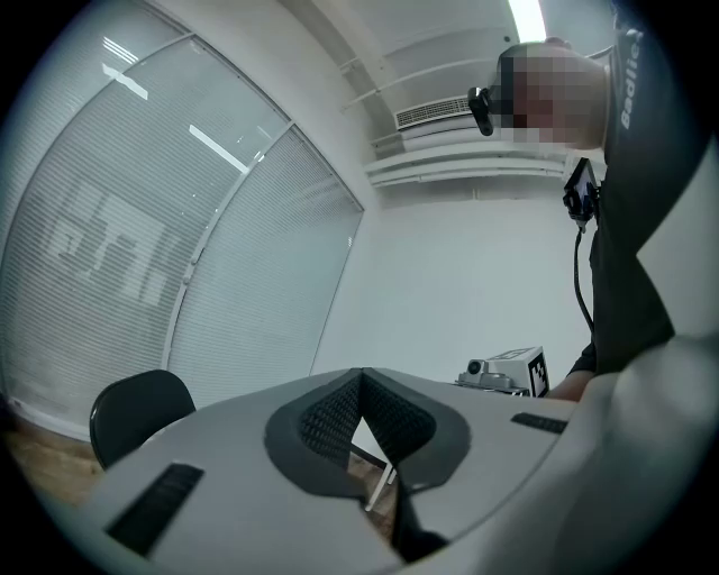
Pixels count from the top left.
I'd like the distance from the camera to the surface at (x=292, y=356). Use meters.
Looks like 1.26m.
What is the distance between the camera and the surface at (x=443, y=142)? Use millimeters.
Close to 1233mm.
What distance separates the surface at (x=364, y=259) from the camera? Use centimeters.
Roughly 188cm from the viewpoint.
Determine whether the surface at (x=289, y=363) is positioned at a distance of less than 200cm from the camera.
yes
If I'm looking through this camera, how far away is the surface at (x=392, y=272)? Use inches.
I'd estimate 65in.
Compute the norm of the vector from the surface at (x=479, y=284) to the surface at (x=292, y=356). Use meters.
About 1.62m, straight-line.
